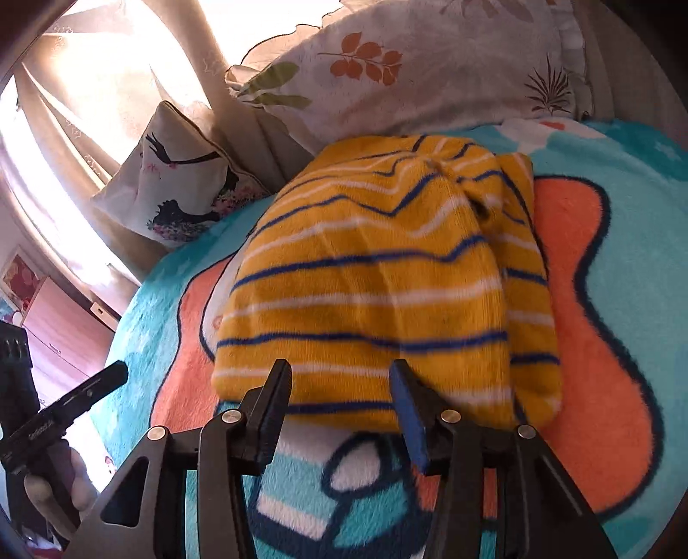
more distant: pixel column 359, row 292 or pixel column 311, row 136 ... pixel column 311, row 136
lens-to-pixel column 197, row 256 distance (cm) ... 44.2
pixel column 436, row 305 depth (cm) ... 10.9
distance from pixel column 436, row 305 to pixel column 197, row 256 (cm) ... 46.2
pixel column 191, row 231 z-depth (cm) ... 47.6
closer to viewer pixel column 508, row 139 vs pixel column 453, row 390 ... pixel column 453, row 390
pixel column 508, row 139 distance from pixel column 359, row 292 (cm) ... 25.2
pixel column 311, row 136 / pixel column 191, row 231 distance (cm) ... 32.2
